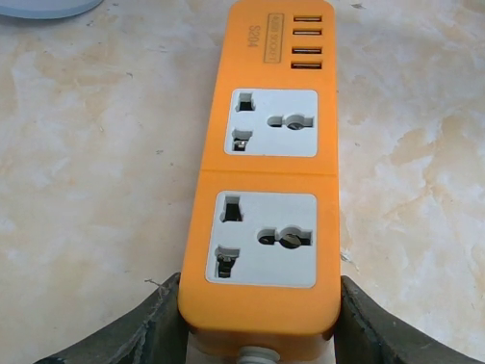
Give the straight-line distance between the orange socket strip at pixel x=243, y=308 and the tool tip. In inches, please. 1.2
